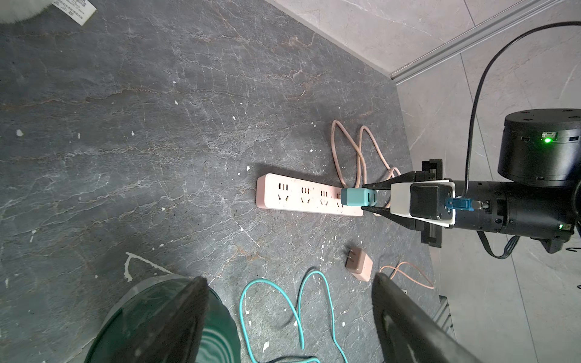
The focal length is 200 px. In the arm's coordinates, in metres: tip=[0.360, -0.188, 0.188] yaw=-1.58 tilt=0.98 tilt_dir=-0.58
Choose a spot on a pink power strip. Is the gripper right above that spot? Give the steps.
Pink power strip: pixel (283, 193)
Going straight down, the gripper lands at: (191, 261)
Error right in the picture ≈ 0.101 m
Error up in the picture ≈ 0.080 m
Picture right, in the arm's axes = (cos(yaw), sin(yaw)) = (cos(-1.58), sin(-1.58)) = (-0.009, -1.000)
Picture up, in the arm's axes = (-sin(yaw), cos(yaw)) = (1.000, -0.009)
Move = error right · picture right + error up · picture up = 0.101 · (-0.009, -1.000) + 0.080 · (1.000, -0.009) = (0.079, -0.102) m
Target = tip + move = (0.360, -0.188) + (0.079, -0.102) = (0.439, -0.290) m
Length of the move = √(0.079² + (-0.102)²) = 0.129 m
Lined up (within 0.02 m)? 0.129 ≥ 0.02, so no
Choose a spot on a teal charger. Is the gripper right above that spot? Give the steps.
Teal charger: pixel (356, 197)
Going straight down, the gripper lands at: (191, 261)
Error right in the picture ≈ 0.213 m
Error up in the picture ≈ 0.082 m
Picture right, in the arm's axes = (cos(yaw), sin(yaw)) = (cos(-1.58), sin(-1.58)) = (-0.009, -1.000)
Picture up, in the arm's axes = (-sin(yaw), cos(yaw)) = (1.000, -0.009)
Move = error right · picture right + error up · picture up = 0.213 · (-0.009, -1.000) + 0.082 · (1.000, -0.009) = (0.080, -0.214) m
Target = tip + move = (0.360, -0.188) + (0.080, -0.214) = (0.440, -0.402) m
Length of the move = √(0.080² + (-0.214)²) = 0.228 m
Lined up (within 0.02 m)? 0.228 ≥ 0.02, so no
